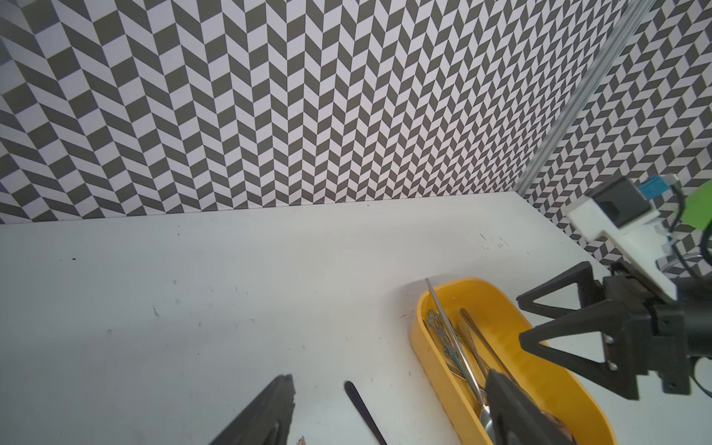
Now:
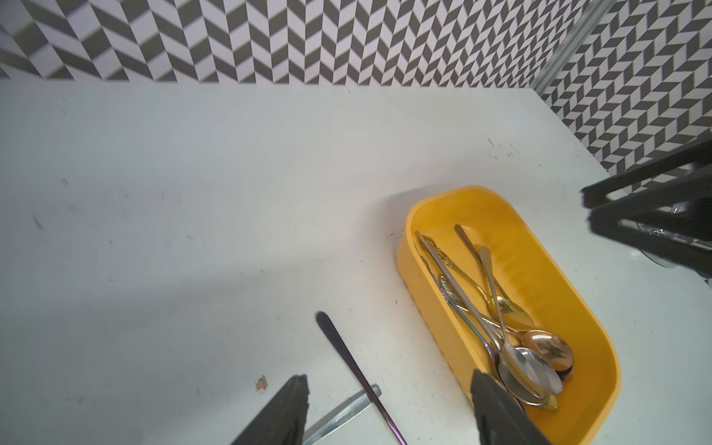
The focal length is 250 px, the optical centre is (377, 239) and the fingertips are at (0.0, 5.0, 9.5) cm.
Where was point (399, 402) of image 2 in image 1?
out of view
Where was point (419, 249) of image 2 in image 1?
[428, 327]
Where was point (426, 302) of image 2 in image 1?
[436, 375]
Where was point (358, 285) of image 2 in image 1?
[377, 359]
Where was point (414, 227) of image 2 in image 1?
[423, 309]
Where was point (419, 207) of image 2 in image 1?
[427, 294]
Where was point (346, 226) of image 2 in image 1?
[365, 309]
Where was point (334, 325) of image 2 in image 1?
[359, 393]
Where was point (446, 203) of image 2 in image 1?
[450, 290]
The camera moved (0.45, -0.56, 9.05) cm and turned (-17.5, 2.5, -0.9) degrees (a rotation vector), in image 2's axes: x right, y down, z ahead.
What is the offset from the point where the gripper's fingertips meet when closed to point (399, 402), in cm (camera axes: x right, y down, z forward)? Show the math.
Match in image 1: out of view, so can't triangulate
Depth by eye ≈ 23.8 cm
Right of the camera ≈ 2.0 cm
Down from the camera ≈ 14.5 cm
Offset = (right, down, depth) − fingertips = (2.0, 14.5, 23.8) − (0.0, 5.0, 9.5) = (2.0, 9.5, 14.3) cm
Between the fingers? no
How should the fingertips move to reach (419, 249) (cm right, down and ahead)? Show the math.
Match in image 1: (428, 327)
Lens distortion: small
Without the rotation = (428, 327) rotated by (17.5, -2.5, 0.9) degrees = (413, 248)
Disparity in x = 413 − 419 = -6 px, too small to triangulate
Depth by eye ≈ 32.4 cm
Right of the camera = (x − centre x) × depth / focal length = (419 − 377) × 32.4 / 250 = 5.4 cm
Down from the camera = (y − centre y) × depth / focal length = (249 − 239) × 32.4 / 250 = 1.3 cm
Offset = (right, down, depth) − fingertips = (5.4, 1.3, 32.4) − (0.0, 5.0, 9.5) = (5.4, -3.7, 22.9) cm
Between the fingers? no
